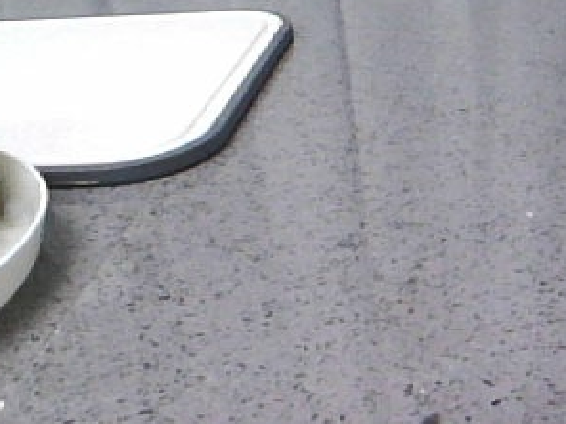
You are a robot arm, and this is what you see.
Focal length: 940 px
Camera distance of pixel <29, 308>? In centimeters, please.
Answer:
Looking through the camera, pixel <29, 308> is about 31.4 centimeters away.
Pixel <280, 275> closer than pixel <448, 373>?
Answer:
no
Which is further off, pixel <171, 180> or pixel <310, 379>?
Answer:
Of the pair pixel <171, 180> and pixel <310, 379>, the one farther out is pixel <171, 180>.
